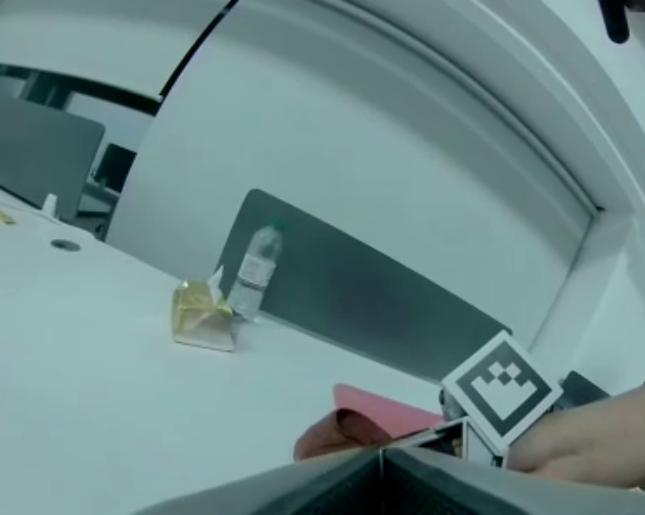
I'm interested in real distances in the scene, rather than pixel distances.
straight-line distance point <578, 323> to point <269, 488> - 129.5 centimeters
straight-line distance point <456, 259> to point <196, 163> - 93.3 centimeters
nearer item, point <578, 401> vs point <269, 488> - point <269, 488>
